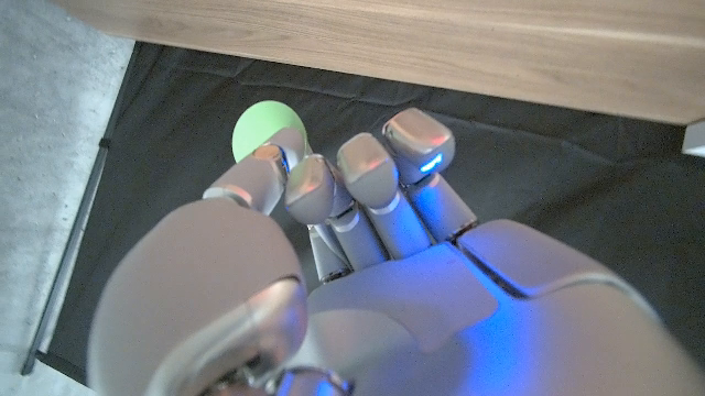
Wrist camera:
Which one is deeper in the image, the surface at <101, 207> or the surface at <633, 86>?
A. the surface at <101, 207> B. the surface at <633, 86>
A.
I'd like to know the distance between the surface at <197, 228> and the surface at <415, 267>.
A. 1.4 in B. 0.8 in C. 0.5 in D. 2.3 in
D.
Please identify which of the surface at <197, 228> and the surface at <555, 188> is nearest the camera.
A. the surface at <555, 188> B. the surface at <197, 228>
B.
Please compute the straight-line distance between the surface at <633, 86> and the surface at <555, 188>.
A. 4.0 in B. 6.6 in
B.
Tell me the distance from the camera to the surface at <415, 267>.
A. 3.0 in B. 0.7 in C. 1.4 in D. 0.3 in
A.
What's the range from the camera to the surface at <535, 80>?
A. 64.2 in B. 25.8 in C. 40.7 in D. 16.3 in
D.
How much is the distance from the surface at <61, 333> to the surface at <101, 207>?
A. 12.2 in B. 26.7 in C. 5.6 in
A.
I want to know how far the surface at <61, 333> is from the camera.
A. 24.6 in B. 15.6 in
A.
